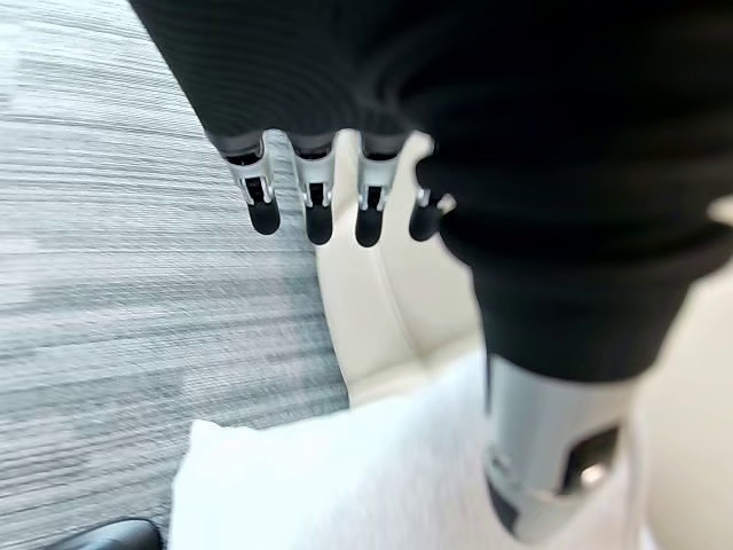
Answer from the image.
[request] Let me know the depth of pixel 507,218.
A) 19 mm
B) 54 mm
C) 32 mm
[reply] B
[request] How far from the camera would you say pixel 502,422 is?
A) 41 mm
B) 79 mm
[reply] B
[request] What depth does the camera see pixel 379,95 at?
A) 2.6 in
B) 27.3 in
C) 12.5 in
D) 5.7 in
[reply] A
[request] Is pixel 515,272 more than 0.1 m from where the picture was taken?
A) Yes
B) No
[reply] B
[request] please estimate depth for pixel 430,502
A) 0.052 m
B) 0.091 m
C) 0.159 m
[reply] C
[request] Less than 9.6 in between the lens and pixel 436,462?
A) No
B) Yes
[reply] B
